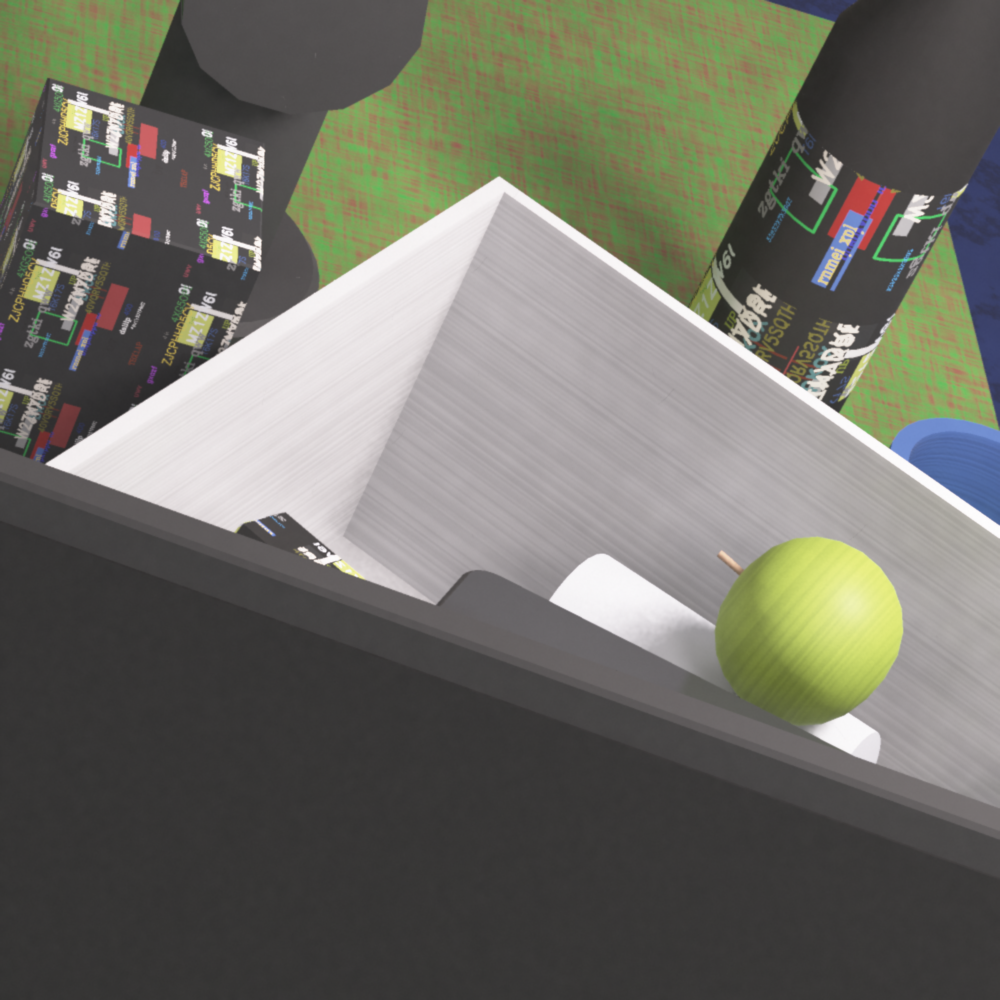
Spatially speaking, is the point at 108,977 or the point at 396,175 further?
the point at 396,175

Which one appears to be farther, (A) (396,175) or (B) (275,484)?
(A) (396,175)

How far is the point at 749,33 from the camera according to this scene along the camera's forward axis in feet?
6.04

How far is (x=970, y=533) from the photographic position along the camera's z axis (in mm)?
1285

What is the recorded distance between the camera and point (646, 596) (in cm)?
128.8

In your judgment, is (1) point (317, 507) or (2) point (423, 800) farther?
(1) point (317, 507)

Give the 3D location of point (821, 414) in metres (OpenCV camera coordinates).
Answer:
(0.110, -0.029, 1.296)

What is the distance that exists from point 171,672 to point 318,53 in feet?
2.45

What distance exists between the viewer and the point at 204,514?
1261 millimetres

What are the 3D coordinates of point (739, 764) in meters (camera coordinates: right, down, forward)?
(0.041, 0.045, 0.650)

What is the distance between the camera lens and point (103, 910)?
26.90 inches

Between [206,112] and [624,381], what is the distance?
0.20 meters

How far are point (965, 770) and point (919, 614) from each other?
0.196 feet

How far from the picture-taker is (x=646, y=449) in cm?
133.8

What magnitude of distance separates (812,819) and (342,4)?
29.45 inches

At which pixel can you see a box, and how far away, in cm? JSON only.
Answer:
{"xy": [117, 261], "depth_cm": 118.3}

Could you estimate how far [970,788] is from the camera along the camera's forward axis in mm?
1325

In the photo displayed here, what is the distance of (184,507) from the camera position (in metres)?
1.24
